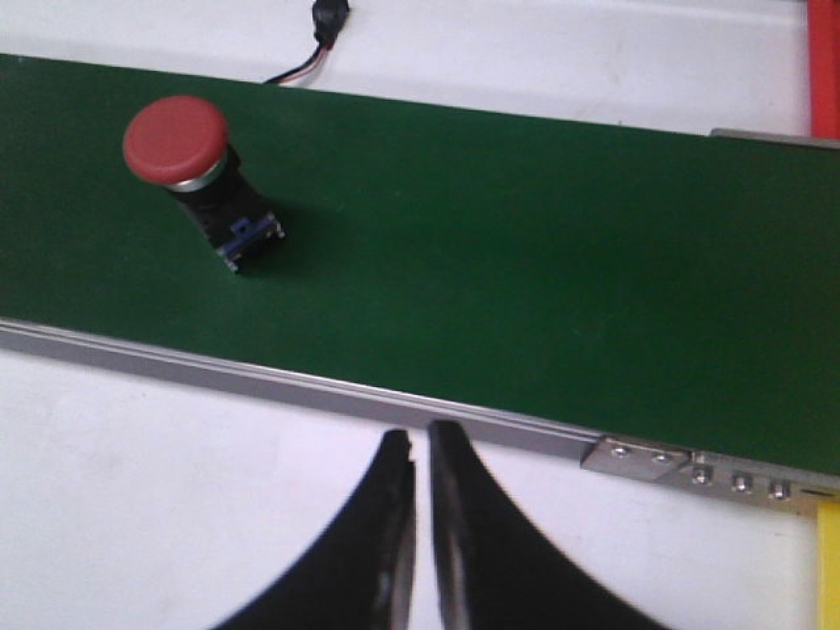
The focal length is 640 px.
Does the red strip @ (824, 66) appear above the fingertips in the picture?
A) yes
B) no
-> A) yes
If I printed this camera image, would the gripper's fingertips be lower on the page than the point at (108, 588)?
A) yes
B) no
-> B) no
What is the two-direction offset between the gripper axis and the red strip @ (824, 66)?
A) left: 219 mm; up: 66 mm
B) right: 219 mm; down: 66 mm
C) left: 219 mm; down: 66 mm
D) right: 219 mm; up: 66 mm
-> D) right: 219 mm; up: 66 mm
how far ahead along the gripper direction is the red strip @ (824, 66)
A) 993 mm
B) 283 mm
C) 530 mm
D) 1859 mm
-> B) 283 mm
